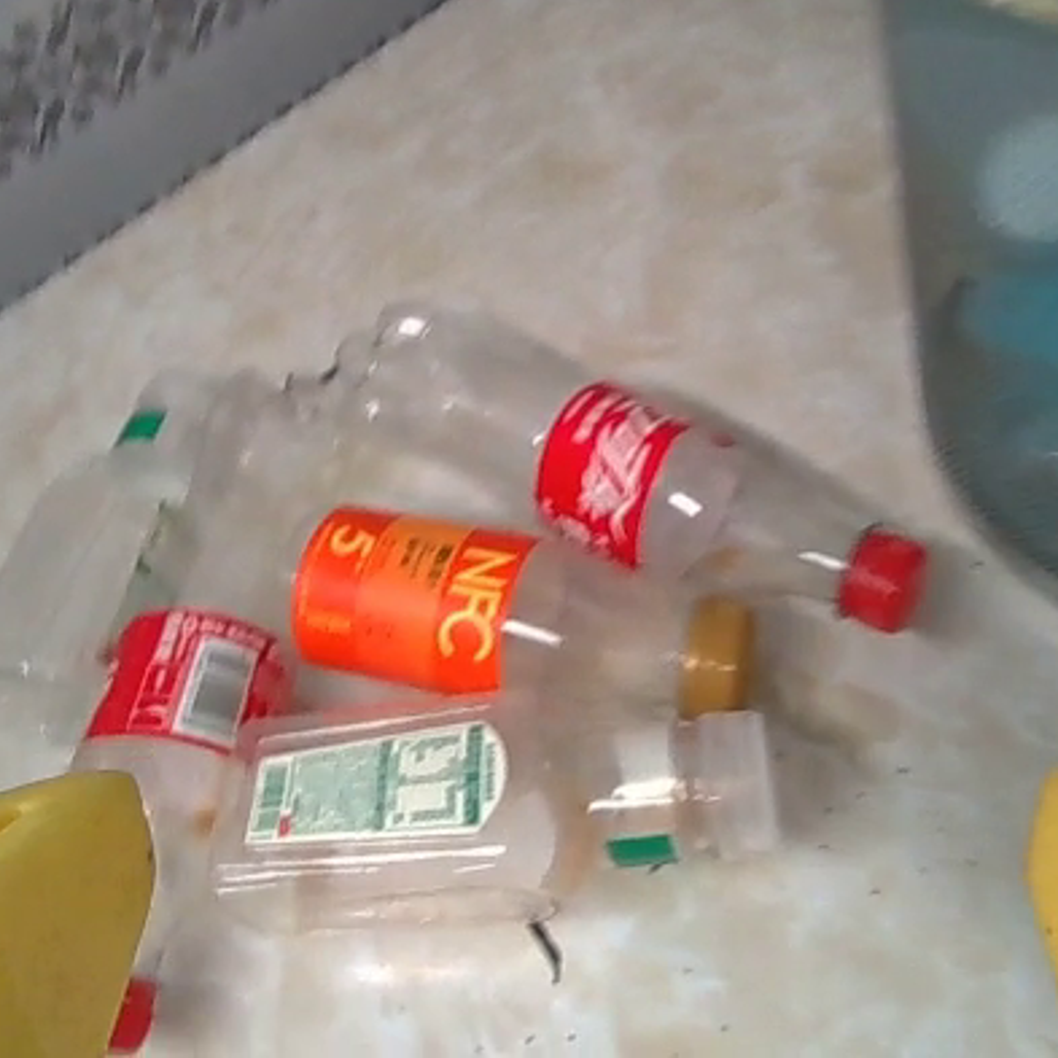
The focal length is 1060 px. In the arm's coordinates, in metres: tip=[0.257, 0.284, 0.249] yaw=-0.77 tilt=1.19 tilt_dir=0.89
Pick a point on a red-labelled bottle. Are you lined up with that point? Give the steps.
Red-labelled bottle: pixel (623, 472)
Going straight down, the gripper lands: below the image
Gap right in the image ≈ -0.028 m
Gap up in the image ≈ 0.185 m
Image right, in the arm's axes = (cos(yaw), sin(yaw)) = (cos(-0.77), sin(-0.77)) = (0.718, -0.696)
Image up, in the arm's axes = (-sin(yaw), cos(yaw)) = (0.696, 0.718)
Move = gap right × image right + gap up × image up = -0.028 × (0.718, -0.696) + 0.185 × (0.696, 0.718) = (0.109, 0.152) m
New position = tip + move = (0.257, 0.284) + (0.109, 0.152) = (0.366, 0.436) m
Distance to move = √(0.109² + 0.152²) = 0.187 m
Lined up (within 0.02 m)? 0.187 ≥ 0.02, so no
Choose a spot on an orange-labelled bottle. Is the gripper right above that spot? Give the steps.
Orange-labelled bottle: pixel (426, 598)
Going straight down, the gripper lands: below the image
Gap right in the image ≈ -0.093 m
Gap up in the image ≈ 0.148 m
Image right, in the arm's axes = (cos(yaw), sin(yaw)) = (cos(-0.77), sin(-0.77)) = (0.718, -0.696)
Image up, in the arm's axes = (-sin(yaw), cos(yaw)) = (0.696, 0.718)
Move = gap right × image right + gap up × image up = -0.093 × (0.718, -0.696) + 0.148 × (0.696, 0.718) = (0.036, 0.171) m
New position = tip + move = (0.257, 0.284) + (0.036, 0.171) = (0.293, 0.455) m
Distance to move = √(0.036² + 0.171²) = 0.175 m
Lined up (within 0.02 m)? 0.175 ≥ 0.02, so no
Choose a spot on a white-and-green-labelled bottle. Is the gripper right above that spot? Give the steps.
White-and-green-labelled bottle: pixel (397, 800)
Going straight down, the gripper lands: below the image
Gap right in the image ≈ -0.098 m
Gap up in the image ≈ 0.084 m
Image right, in the arm's axes = (cos(yaw), sin(yaw)) = (cos(-0.77), sin(-0.77)) = (0.718, -0.696)
Image up, in the arm's axes = (-sin(yaw), cos(yaw)) = (0.696, 0.718)
Move = gap right × image right + gap up × image up = -0.098 × (0.718, -0.696) + 0.084 × (0.696, 0.718) = (-0.012, 0.129) m
New position = tip + move = (0.257, 0.284) + (-0.012, 0.129) = (0.245, 0.413) m
Distance to move = √((-0.012)² + 0.129²) = 0.130 m
Lined up (within 0.02 m)? 0.130 ≥ 0.02, so no
